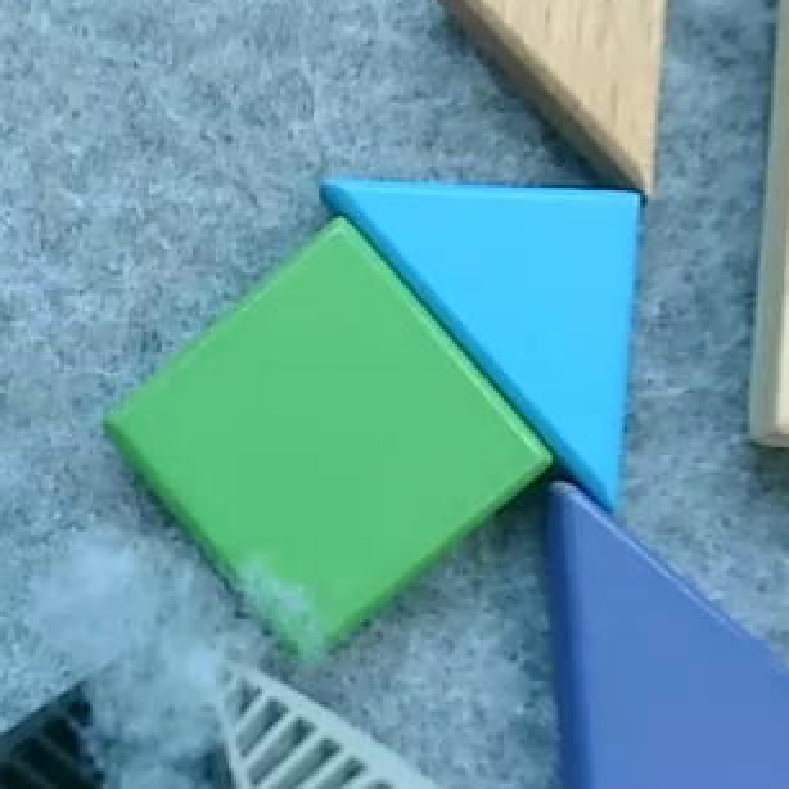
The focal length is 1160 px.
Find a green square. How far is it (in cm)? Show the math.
Pixel: (325, 438)
Edge pixels: (205, 545), (449, 336)
Size in the image = sqrt((449 - 205)^2 + (545 - 336)^2) = 321 px
Real size ≈ 3.4 cm
Depth = focal length * real size / size in the image = 1160 * 3.4 / 321 = 12.3 cm
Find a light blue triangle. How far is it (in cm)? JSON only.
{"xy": [525, 271], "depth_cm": 12.1}
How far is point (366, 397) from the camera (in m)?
0.121
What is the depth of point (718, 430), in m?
0.127
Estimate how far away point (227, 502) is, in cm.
12.1
